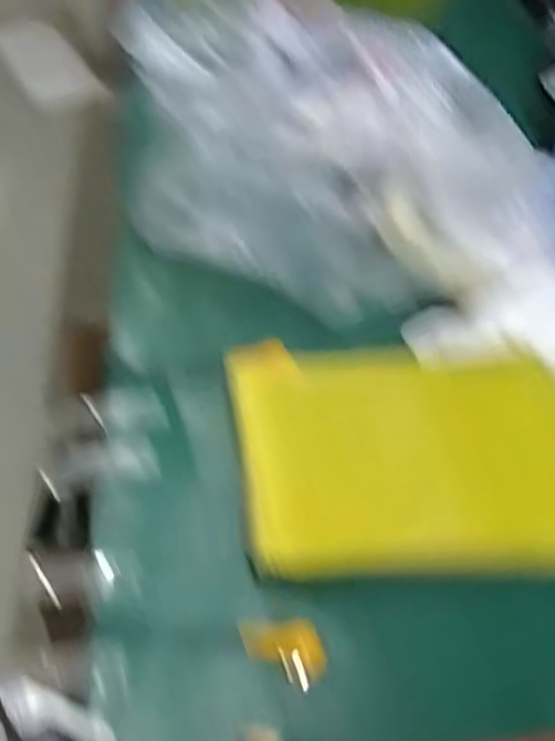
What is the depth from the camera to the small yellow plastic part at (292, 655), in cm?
39.8
